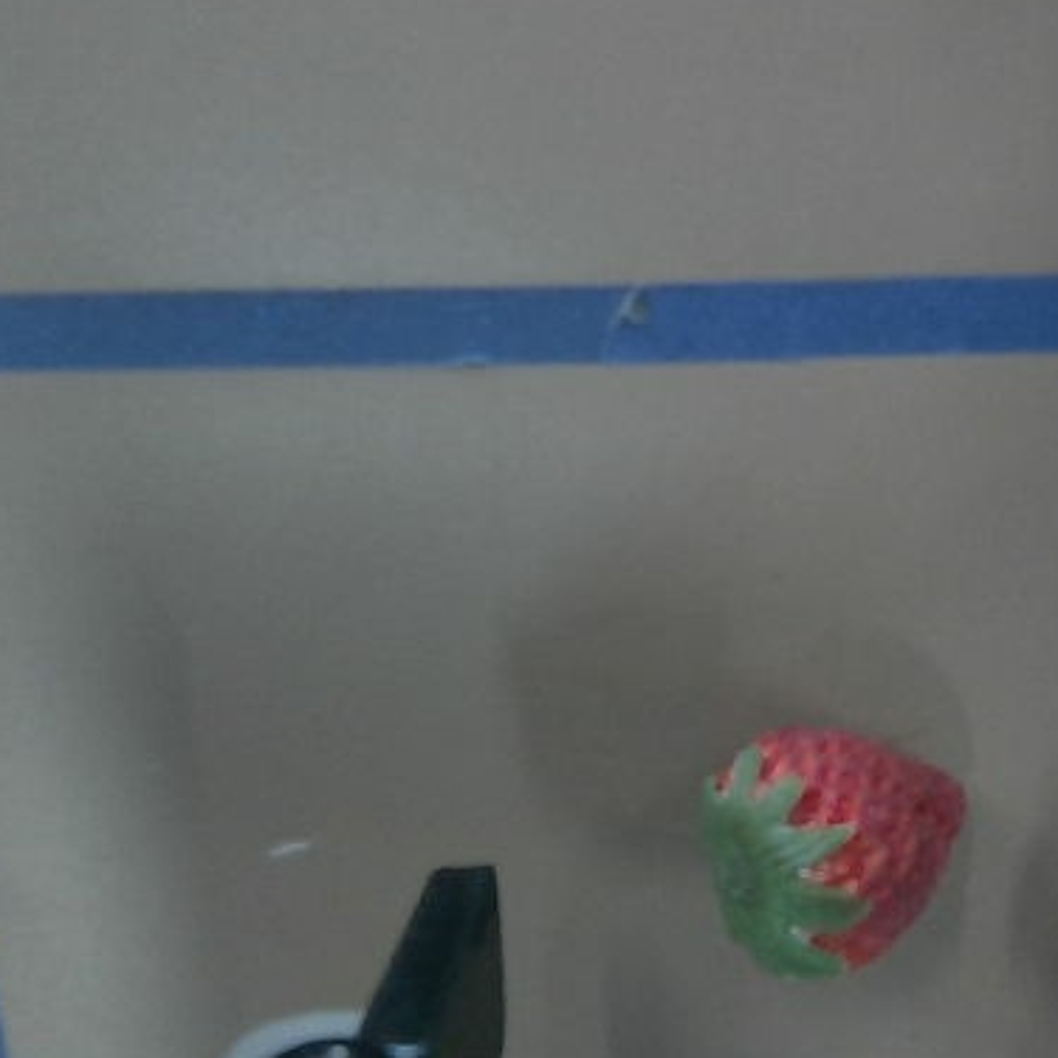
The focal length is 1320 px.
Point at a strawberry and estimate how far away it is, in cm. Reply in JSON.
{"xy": [830, 828], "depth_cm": 16.1}
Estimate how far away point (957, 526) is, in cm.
17.3
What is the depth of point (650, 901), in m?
0.190
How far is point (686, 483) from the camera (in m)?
0.171
